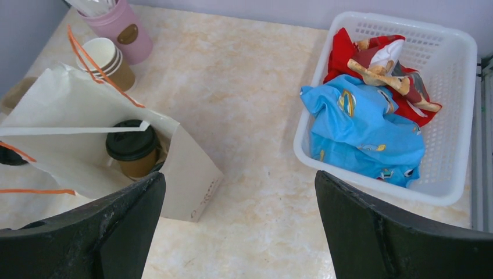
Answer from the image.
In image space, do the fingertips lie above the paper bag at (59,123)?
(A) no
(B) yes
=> A
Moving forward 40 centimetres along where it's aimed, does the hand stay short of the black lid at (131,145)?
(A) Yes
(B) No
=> B
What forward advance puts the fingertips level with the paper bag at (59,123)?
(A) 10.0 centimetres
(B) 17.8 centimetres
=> B
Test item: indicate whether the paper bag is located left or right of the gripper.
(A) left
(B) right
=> A
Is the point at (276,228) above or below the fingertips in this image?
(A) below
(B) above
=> A
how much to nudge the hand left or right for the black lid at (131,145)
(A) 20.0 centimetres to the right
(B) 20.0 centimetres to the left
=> B
